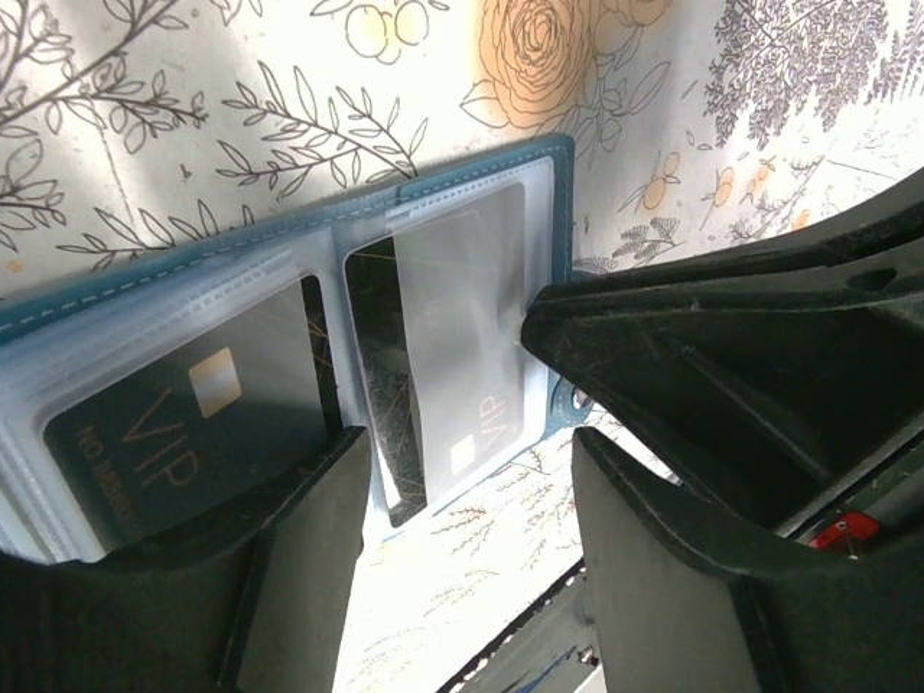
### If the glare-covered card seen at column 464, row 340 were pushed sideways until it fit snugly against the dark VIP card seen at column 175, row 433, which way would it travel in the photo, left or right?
Left.

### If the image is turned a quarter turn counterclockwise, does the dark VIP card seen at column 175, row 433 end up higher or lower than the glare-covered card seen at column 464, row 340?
Lower.

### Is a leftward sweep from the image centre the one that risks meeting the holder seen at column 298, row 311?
Yes.

